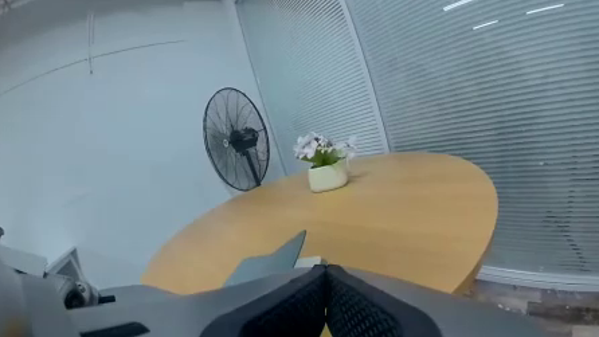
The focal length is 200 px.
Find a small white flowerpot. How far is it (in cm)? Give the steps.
Position in the image: (327, 177)
Edges: (310, 182), (347, 172)
Size in pixels = √((347 − 310)² + (182 − 172)²) = 38 px
Real size ≈ 12.1 cm
Distance = focal length × real size / size in pixels = 200 × 12.1 / 38 = 63.7 cm
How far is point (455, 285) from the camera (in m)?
0.17
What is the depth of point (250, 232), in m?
0.46
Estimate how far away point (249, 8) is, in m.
1.43
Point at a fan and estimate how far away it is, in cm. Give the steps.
Position in the image: (234, 130)
Edges: (205, 146), (267, 131)
Size in pixels = √((267 − 205)² + (146 − 131)²) = 64 px
Real size ≈ 46.9 cm
Distance = focal length × real size / size in pixels = 200 × 46.9 / 64 = 146.6 cm
